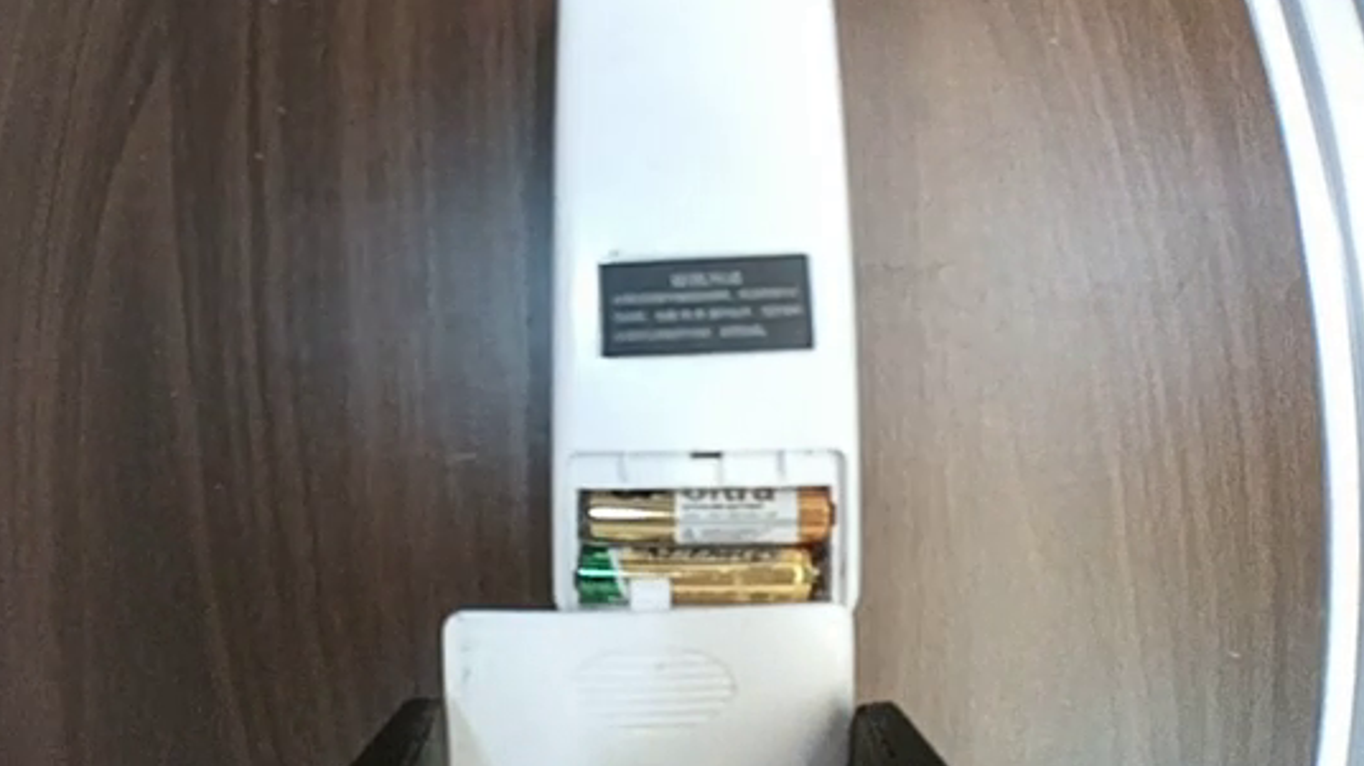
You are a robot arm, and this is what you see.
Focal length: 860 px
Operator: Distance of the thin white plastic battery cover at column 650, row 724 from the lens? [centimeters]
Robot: 8.9
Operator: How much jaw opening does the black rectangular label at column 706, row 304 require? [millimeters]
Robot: 17
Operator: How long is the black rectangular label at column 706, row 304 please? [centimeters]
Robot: 3.6
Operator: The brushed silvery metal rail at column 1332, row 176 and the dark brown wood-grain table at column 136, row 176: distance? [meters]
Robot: 0.290
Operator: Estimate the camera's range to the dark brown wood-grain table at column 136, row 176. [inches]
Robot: 7.0
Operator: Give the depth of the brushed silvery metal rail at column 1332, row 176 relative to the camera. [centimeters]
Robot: 16.2
